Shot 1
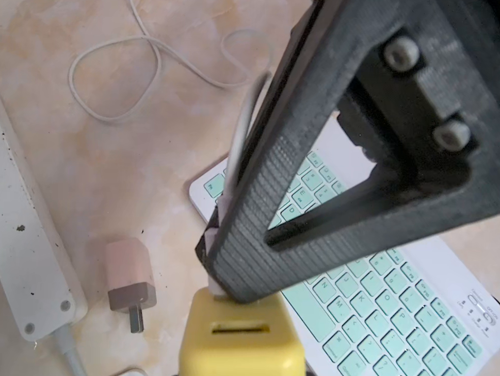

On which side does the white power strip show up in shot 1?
Left.
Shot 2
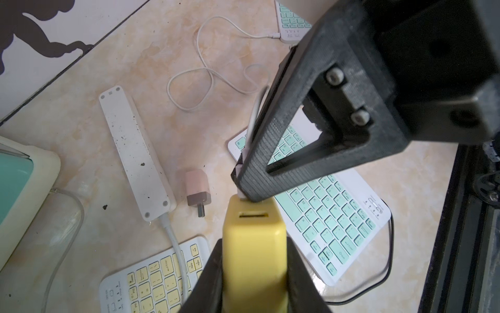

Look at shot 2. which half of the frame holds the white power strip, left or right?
Left.
